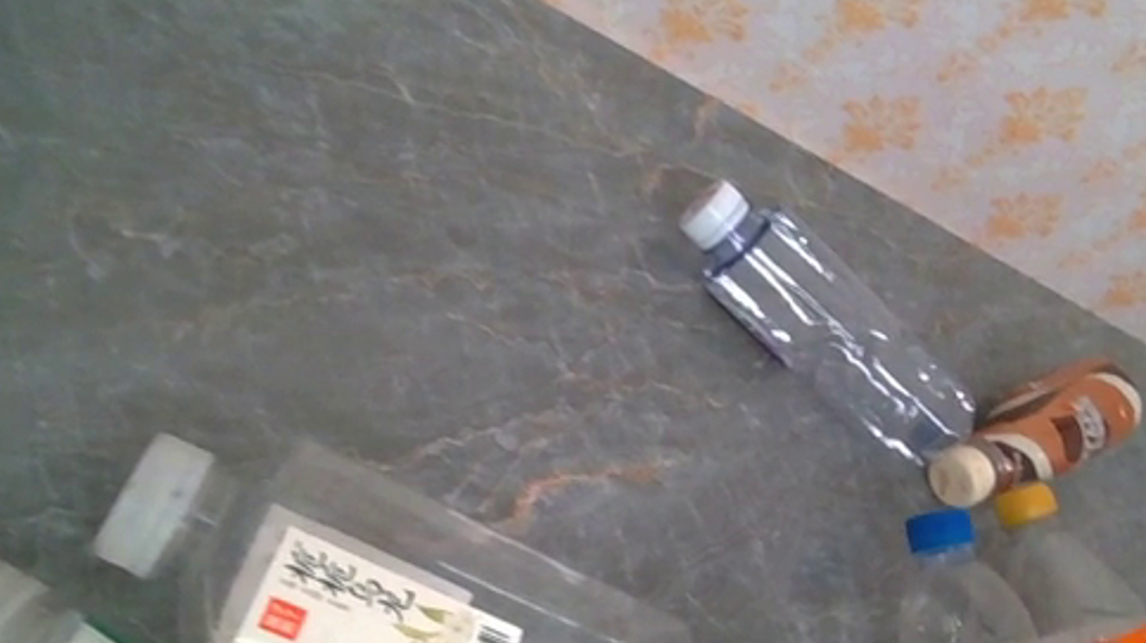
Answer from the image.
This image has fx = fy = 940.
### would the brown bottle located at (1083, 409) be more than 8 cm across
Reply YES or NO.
NO.

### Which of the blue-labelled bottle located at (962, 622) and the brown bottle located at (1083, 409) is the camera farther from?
brown bottle

